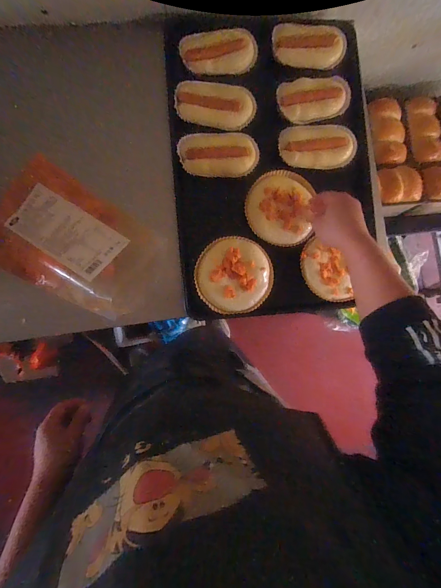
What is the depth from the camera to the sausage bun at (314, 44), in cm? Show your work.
Edges: (272, 44), (346, 49)
Physical size across the view ≈ 15.3 cm
Size in the image = √((346 − 272)² + (49 − 44)²) = 74 px
Focal length ≈ 290 px
Distance from the camera = focal length × physical size / size in the image = 290 × 15.3 / 74 = 60.0 cm
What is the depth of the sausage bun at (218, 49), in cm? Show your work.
Edges: (179, 55), (257, 49)
Physical size across the view ≈ 15.7 cm
Size in the image = √((257 − 179)² + (55 − 49)²) = 78 px
Distance from the camera = focal length × physical size / size in the image = 290 × 15.7 / 78 = 58.4 cm
